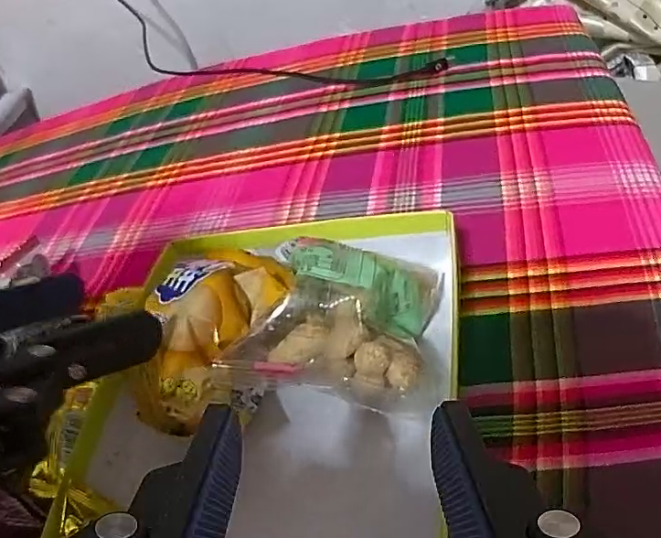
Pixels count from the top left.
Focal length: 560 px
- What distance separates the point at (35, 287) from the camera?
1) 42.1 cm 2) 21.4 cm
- 2
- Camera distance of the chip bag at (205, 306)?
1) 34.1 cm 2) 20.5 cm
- 2
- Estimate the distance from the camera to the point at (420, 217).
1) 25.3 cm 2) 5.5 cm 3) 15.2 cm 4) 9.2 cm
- 1
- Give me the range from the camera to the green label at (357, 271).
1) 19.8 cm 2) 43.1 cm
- 1
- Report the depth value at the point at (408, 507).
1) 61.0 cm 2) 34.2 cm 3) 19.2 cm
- 3
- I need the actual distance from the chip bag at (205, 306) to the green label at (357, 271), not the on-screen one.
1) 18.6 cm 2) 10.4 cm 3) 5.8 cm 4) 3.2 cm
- 3
